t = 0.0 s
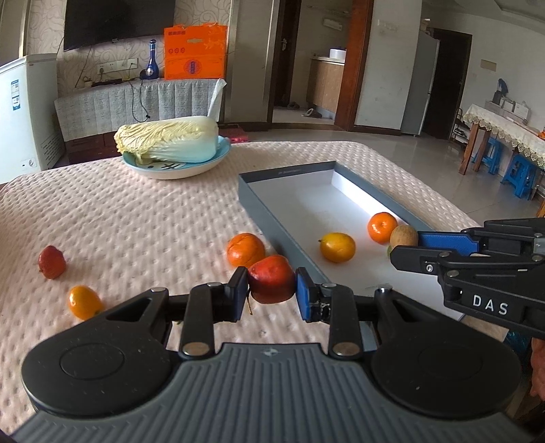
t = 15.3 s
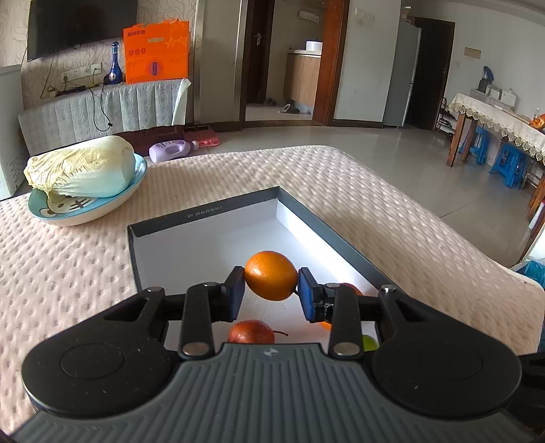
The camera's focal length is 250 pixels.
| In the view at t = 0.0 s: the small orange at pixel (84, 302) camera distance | 0.167 m |
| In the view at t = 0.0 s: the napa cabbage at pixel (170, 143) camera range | 0.399 m |
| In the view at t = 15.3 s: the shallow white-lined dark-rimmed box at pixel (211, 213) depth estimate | 0.263 m |
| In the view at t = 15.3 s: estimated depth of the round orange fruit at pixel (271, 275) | 0.139 m |
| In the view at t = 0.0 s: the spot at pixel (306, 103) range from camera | 3.510 m |
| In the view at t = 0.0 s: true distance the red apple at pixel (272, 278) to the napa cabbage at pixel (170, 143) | 0.349 m |
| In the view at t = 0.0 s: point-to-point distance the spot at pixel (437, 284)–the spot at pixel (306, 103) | 3.699 m |
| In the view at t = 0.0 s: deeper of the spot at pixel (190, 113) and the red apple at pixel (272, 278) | the spot at pixel (190, 113) |
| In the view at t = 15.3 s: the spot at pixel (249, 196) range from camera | 0.279 m |
